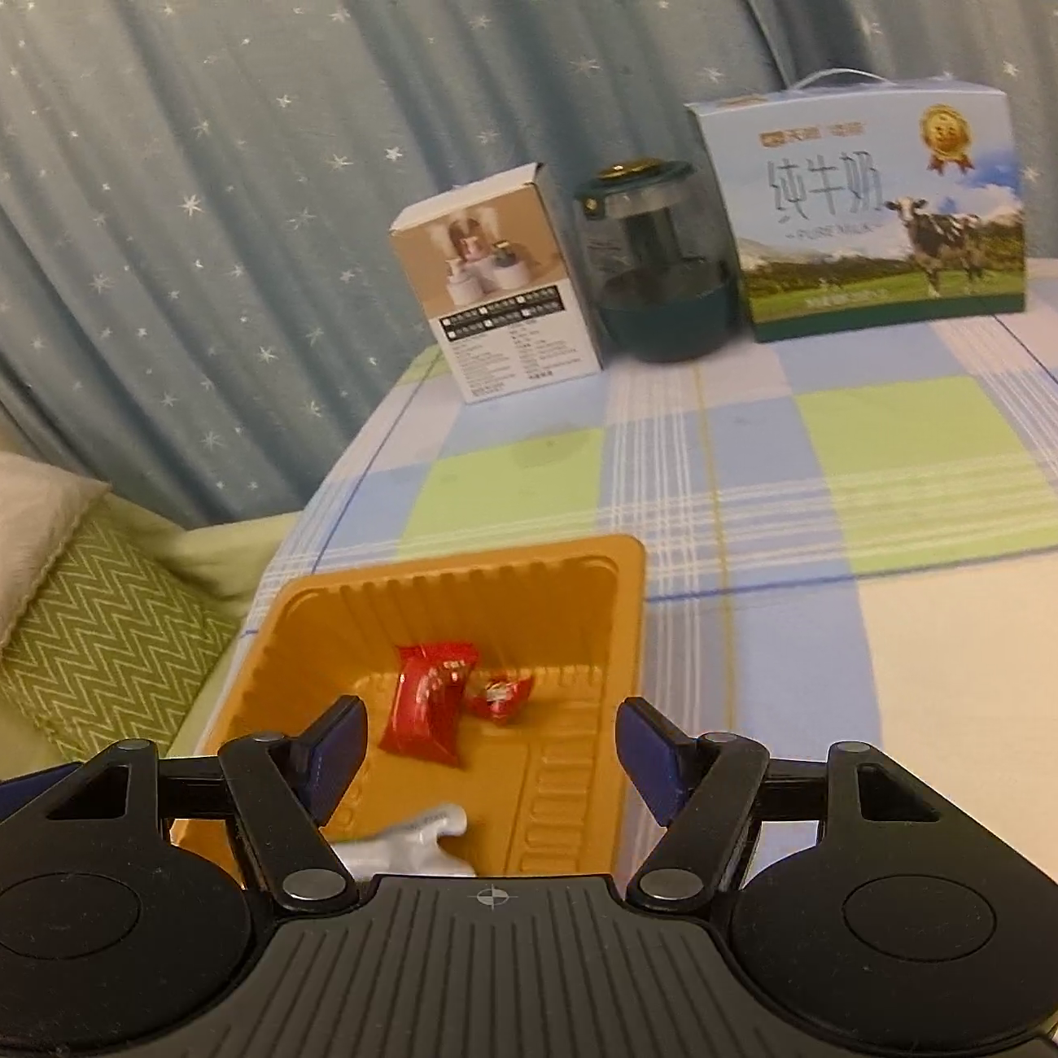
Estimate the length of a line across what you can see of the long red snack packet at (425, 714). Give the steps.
Actual span ≈ 6.2 cm
Edges: (417, 757), (441, 642)
Apparent span = √((441 - 417)² + (757 - 642)²) = 117 px
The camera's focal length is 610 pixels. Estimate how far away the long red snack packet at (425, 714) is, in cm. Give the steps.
Depth = focal length × actual span / apparent span = 610 × 6.2 / 117 = 32.3 cm
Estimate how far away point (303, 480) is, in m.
1.09
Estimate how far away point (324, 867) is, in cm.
6.0
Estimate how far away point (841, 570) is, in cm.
28.5
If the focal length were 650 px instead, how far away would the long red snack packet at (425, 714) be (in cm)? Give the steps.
Depth = focal length × actual span / apparent span = 650 × 6.2 / 117 = 34.4 cm
